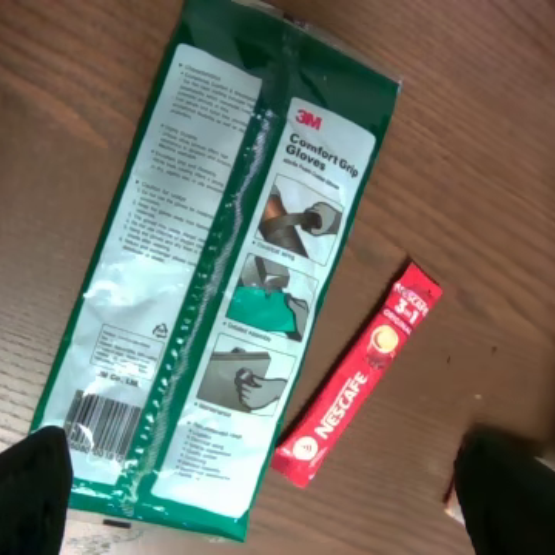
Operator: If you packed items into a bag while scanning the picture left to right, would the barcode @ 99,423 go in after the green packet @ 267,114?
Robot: no
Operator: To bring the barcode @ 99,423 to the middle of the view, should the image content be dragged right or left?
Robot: right
